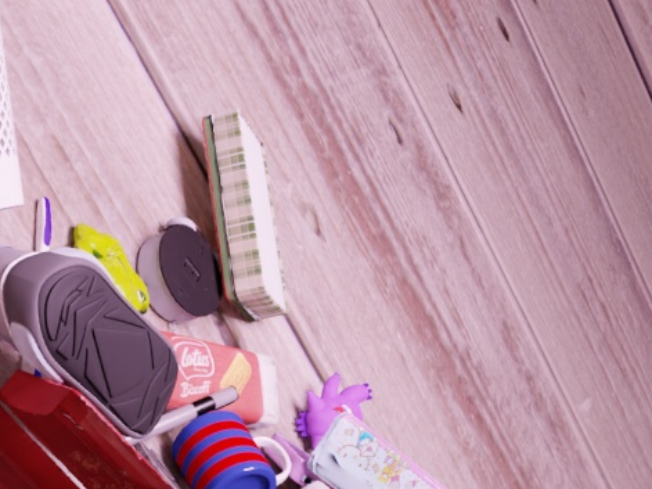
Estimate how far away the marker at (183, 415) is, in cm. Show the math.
Edge pixels: (126, 439), (239, 392)
Actual size across the line of sight ≈ 11.3 cm
Size in pixels = √((239 - 126)² + (439 - 392)²) = 122 px
Focal length ≈ 1270 px
Distance from the camera = focal length · actual size / size in pixels = 1270 · 11.3 / 122 = 117.6 cm
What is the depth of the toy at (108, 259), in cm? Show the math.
Edge pixels: (71, 228), (150, 306)
Actual size across the line of sight ≈ 10.4 cm
Size in pixels = √((150 - 71)² + (306 - 228)²) = 111 px
Distance from the camera = focal length · actual size / size in pixels = 1270 · 10.4 / 111 = 119.0 cm
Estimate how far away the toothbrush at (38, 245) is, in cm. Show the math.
Edge pixels: (43, 197), (36, 374)
Actual size across the line of sight ≈ 15.5 cm
Size in pixels = √((43 - 36)² + (374 - 197)²) = 177 px
Distance from the camera = focal length · actual size / size in pixels = 1270 · 15.5 / 177 = 111.2 cm
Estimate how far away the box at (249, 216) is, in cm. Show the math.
Edge pixels: (228, 113), (258, 321)
Actual size across the line of sight ≈ 22.0 cm
Size in pixels = √((258 - 228)² + (321 - 113)²) = 210 px
Distance from the camera = focal length · actual size / size in pixels = 1270 · 22.0 / 210 = 133.0 cm
